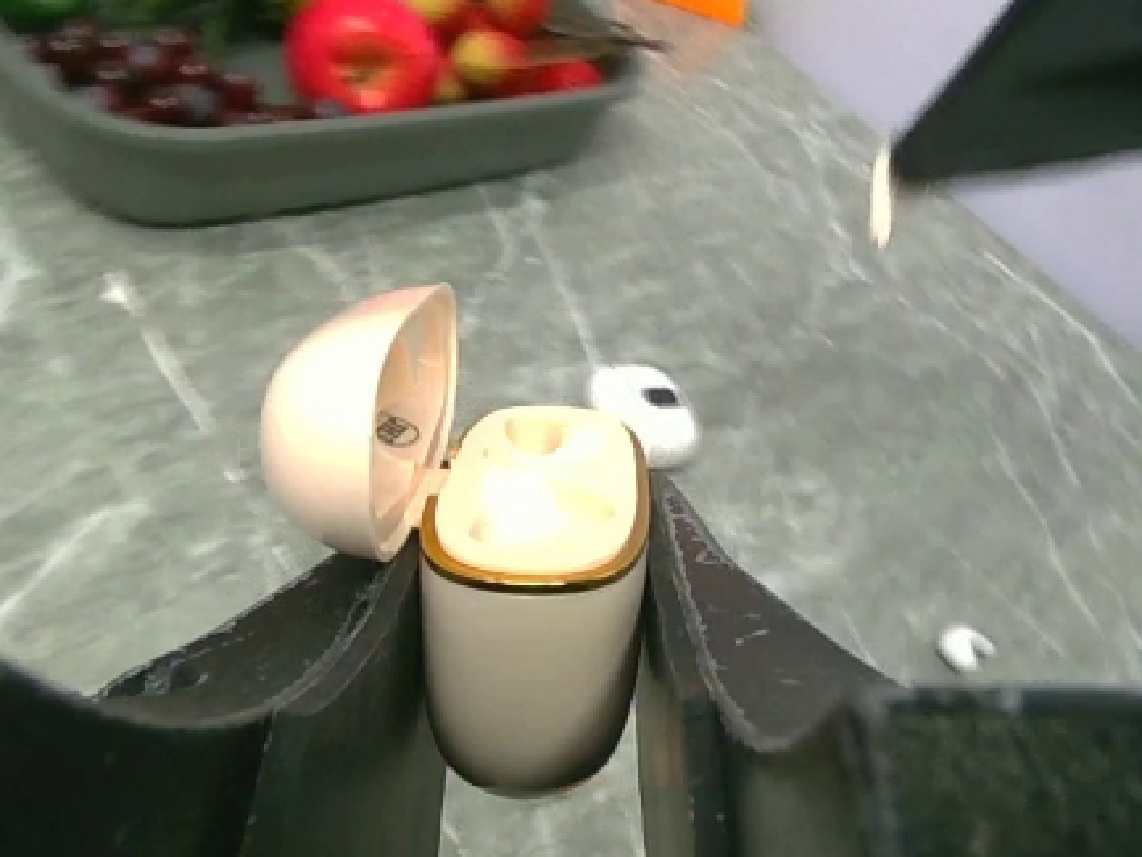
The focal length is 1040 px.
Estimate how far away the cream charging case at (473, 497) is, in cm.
10.9
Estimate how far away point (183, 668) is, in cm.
7.8
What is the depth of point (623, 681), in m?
0.107
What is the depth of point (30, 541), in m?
0.338
